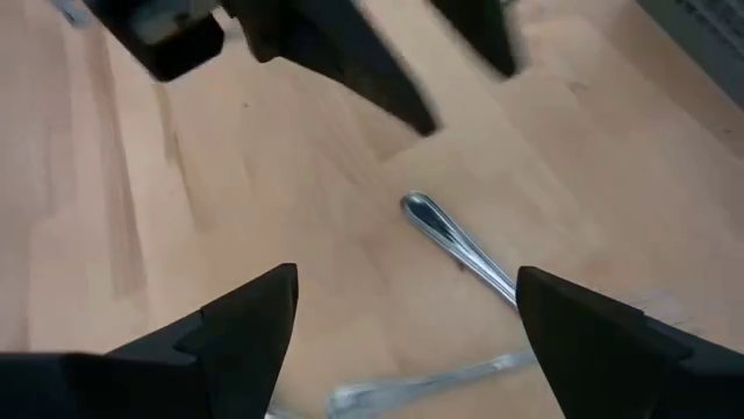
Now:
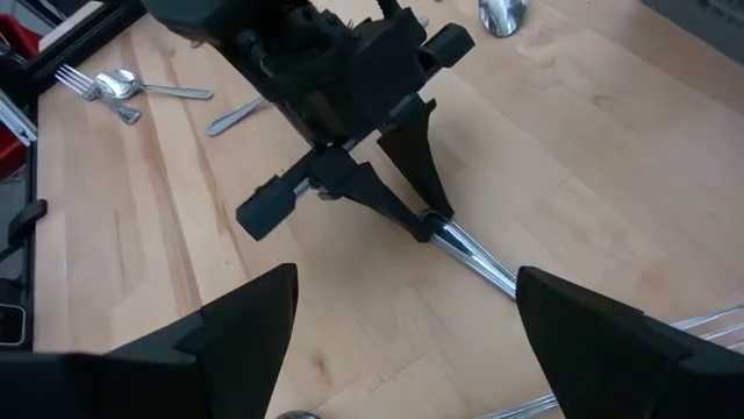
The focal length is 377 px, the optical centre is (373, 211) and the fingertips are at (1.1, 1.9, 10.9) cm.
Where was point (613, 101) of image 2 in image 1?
[587, 91]
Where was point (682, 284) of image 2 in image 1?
[619, 272]
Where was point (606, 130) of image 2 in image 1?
[575, 119]
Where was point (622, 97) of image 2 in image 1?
[597, 88]
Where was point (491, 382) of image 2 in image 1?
[428, 346]
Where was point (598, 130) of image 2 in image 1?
[568, 118]
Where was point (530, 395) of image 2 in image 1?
[464, 362]
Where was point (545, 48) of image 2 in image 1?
[535, 25]
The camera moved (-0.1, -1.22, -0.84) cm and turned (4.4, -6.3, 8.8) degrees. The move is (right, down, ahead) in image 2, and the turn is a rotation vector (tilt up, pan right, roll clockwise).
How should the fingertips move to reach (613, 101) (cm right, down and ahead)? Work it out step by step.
Match in image 1: (587, 91)
Lens distortion: small
Without the rotation = (587, 91) rotated by (-4.4, 6.3, -8.8) degrees = (619, 79)
Shift in y = 79 - 101 = -22 px
Pixels from centre = 79 - 211 = -132 px
Depth = (focal length · move down - pixels from centre · move ahead) / shift = (377 · (-1.22) - (-132) · (-0.84)) / (-22) = (-459.94 - 110.88) / (-22) = -570.82 / (-22) = 25.9 cm
Right of the camera ≈ 16.6 cm
Down from the camera ≈ -7.7 cm
Offset = (right, down, depth) - fingertips = (16.6, -7.7, 25.9) - (1.1, 1.9, 10.9) = (15.5, -9.6, 15.0) cm
Would closing now pinch that exact spot? no
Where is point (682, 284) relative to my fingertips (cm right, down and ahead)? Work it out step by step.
Match in image 1: (619, 272)
Lens distortion: small
Without the rotation = (619, 272) rotated by (-4.4, 6.3, -8.8) degrees = (696, 263)
Shift in y = 263 - 284 = -21 px
Pixels from centre = 263 - 211 = 52 px
Depth = (focal length · move down - pixels from centre · move ahead) / shift = (377 · (-1.22) - 52 · (-0.84)) / (-21) = (-459.94 - (-43.68)) / (-21) = -416.26 / (-21) = 19.8 cm
Right of the camera ≈ 16.5 cm
Down from the camera ≈ 3.9 cm
Offset = (right, down, depth) - fingertips = (16.5, 3.9, 19.8) - (1.1, 1.9, 10.9) = (15.4, 2.0, 8.9) cm
Would closing now pinch that exact spot? no
